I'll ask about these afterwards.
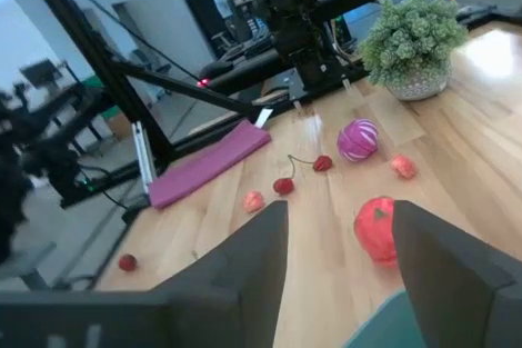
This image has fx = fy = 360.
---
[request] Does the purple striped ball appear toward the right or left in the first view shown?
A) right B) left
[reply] A
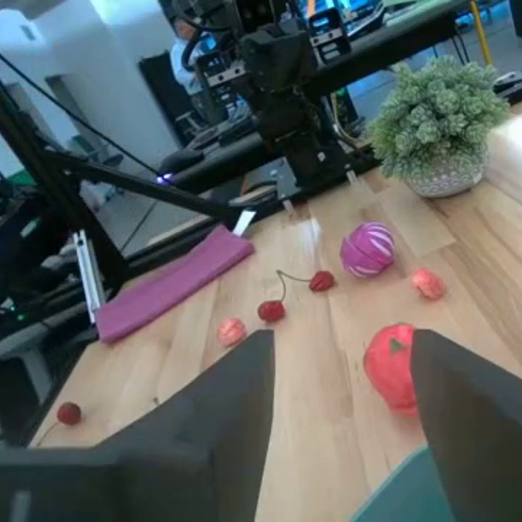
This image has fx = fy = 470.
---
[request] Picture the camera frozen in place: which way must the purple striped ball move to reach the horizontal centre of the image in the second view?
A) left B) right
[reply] A
